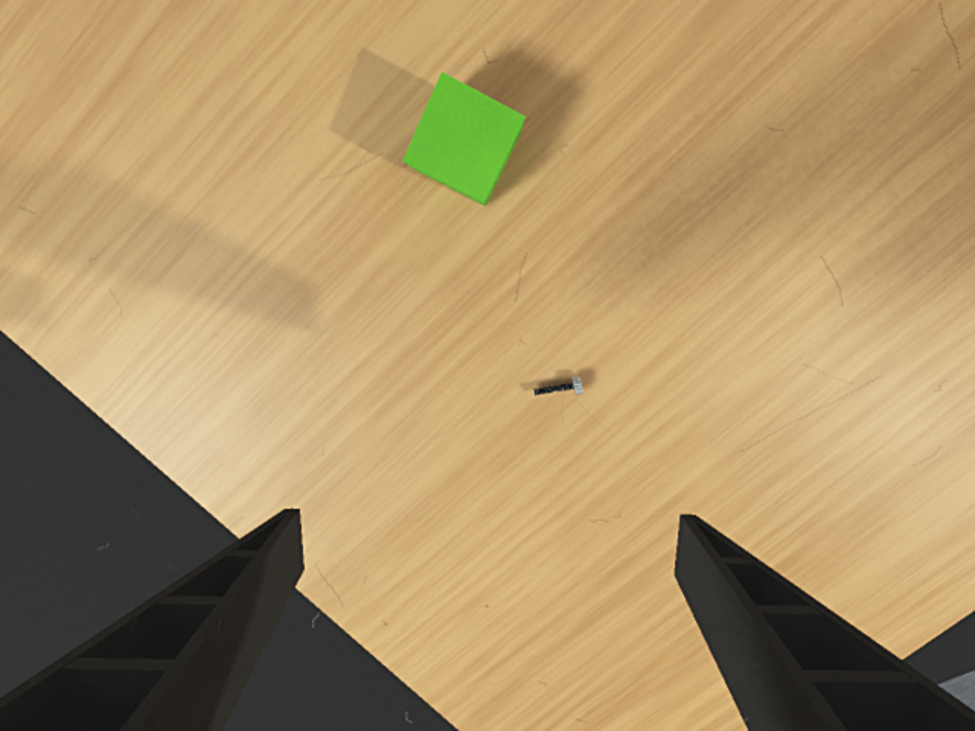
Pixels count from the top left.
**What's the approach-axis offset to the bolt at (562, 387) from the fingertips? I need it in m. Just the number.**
0.092

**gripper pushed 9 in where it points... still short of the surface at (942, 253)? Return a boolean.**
False

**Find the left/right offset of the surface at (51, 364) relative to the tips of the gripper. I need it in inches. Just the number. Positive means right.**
-6.4

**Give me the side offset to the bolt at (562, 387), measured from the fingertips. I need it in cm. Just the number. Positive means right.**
+2.6

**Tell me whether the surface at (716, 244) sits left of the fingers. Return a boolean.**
False

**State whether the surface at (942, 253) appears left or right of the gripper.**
right

